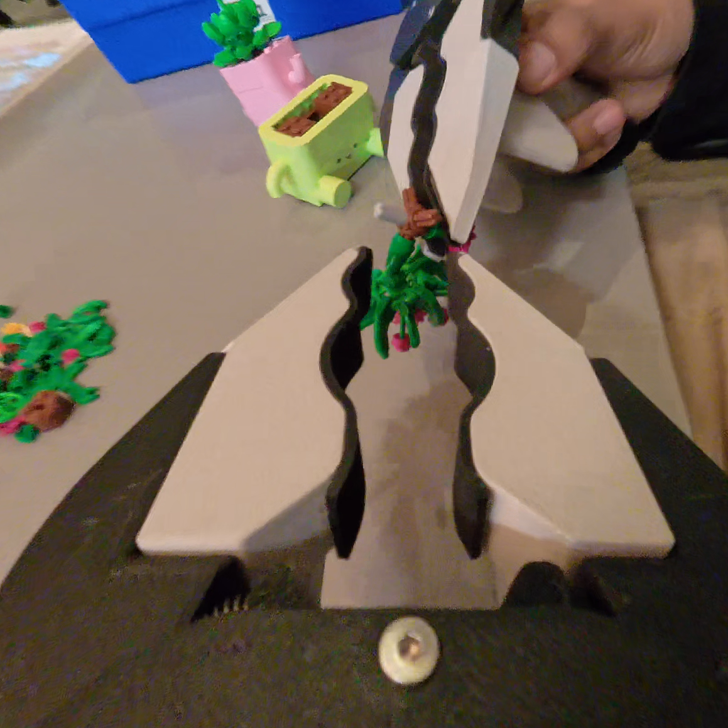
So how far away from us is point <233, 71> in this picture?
31.5cm
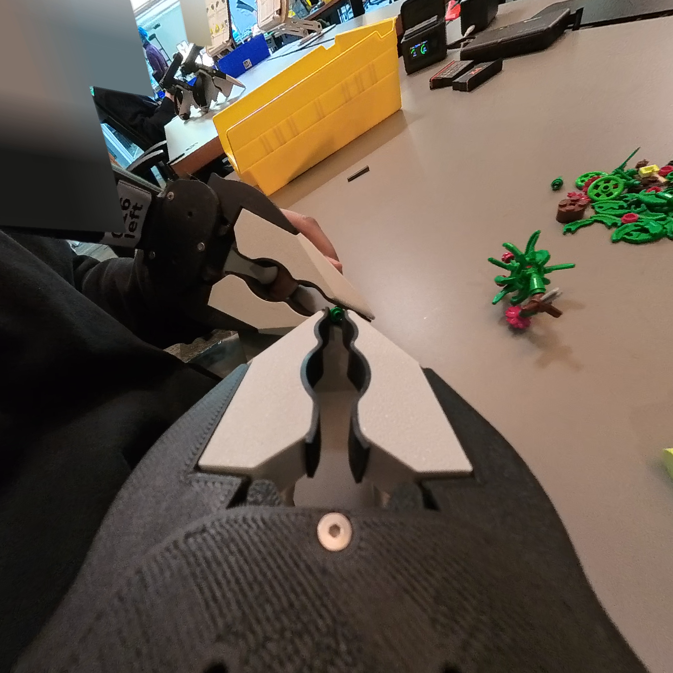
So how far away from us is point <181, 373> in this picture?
28.0cm
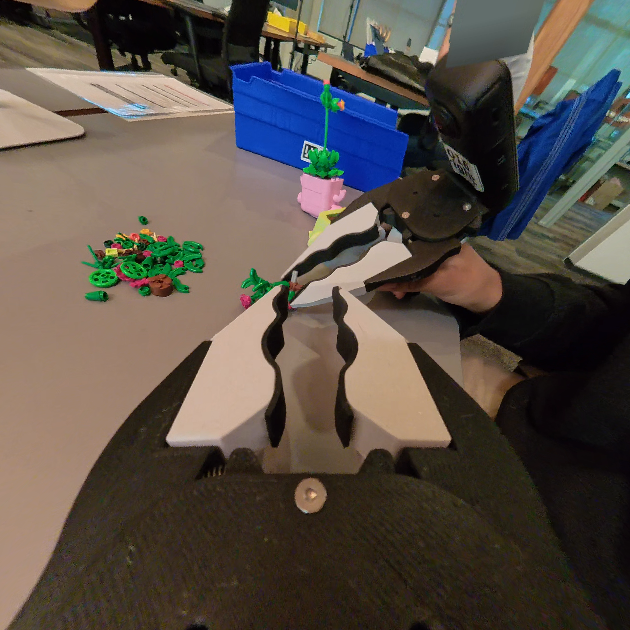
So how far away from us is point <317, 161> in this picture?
31.9cm
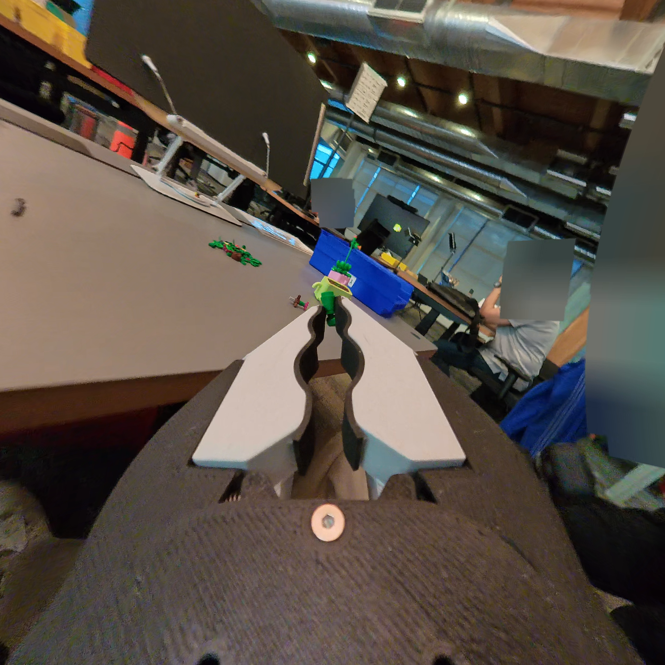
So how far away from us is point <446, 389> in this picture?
8.4cm
